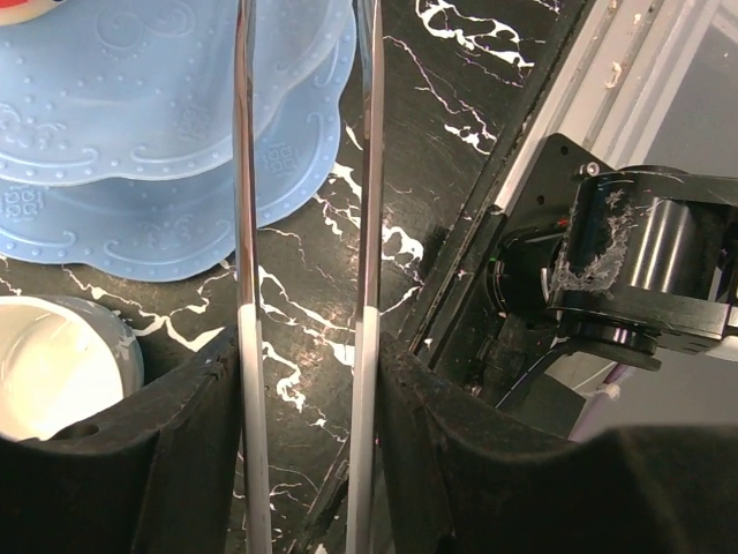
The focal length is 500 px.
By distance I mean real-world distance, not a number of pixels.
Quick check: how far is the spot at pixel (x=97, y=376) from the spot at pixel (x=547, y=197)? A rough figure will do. 31 centimeters
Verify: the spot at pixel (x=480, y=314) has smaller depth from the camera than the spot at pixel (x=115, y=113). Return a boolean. false
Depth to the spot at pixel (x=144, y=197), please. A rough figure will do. 28 centimeters
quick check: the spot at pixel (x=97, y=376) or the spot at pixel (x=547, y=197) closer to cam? the spot at pixel (x=97, y=376)
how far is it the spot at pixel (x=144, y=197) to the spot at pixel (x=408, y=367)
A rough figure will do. 23 centimeters
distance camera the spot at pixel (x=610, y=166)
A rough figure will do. 37 centimeters
